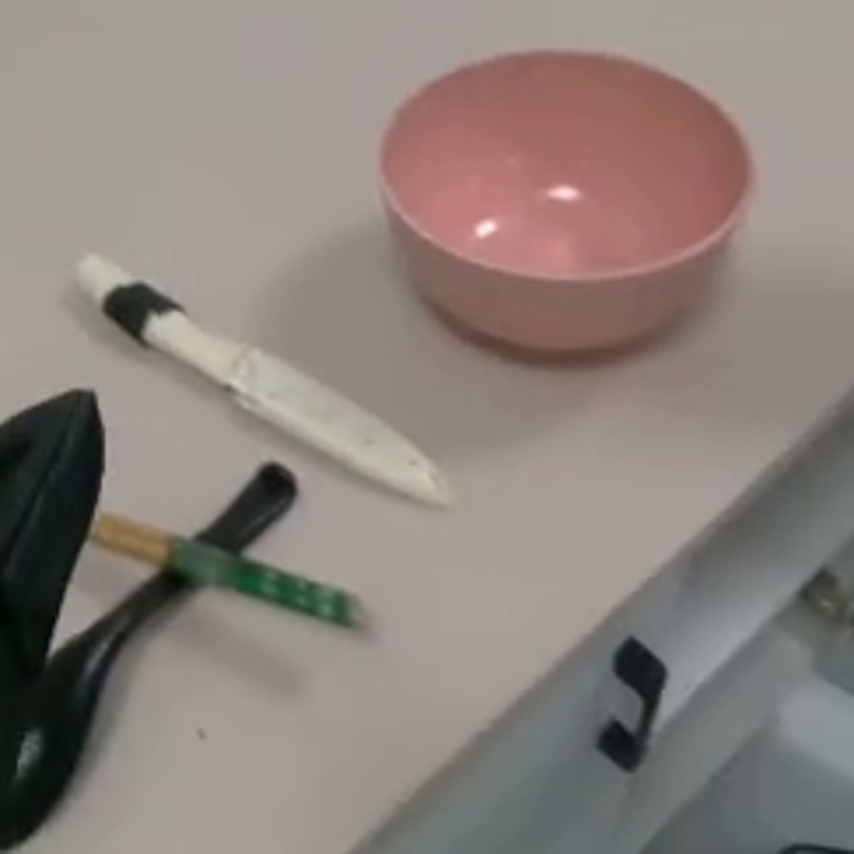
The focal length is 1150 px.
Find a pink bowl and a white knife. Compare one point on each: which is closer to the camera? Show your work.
Pink bowl: at (561, 162), depth ≈ 52.9 cm
White knife: at (267, 386), depth ≈ 46.5 cm
Compare the depths: 46.5 < 52.9
Closer: white knife
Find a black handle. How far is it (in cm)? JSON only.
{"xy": [71, 684], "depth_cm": 36.4}
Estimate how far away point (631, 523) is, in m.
0.43
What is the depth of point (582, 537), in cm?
42.7
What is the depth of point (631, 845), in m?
1.00
